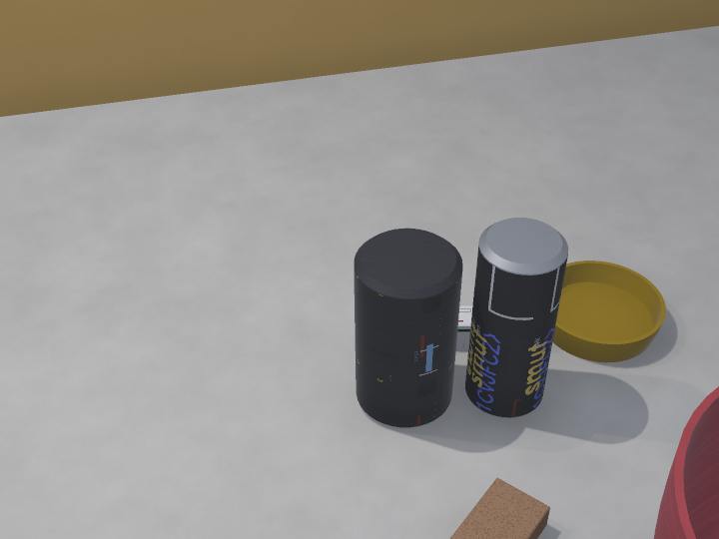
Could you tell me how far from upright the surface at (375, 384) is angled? 0°
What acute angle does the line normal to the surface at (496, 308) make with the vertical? 90°
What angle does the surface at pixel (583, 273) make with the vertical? 10°
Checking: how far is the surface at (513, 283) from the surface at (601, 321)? 17.1 centimeters
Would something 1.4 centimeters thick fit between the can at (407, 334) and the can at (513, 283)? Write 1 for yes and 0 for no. 0
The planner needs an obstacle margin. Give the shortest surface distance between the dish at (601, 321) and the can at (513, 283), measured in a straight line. 3.2 centimeters
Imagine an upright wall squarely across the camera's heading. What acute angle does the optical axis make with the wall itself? 50°
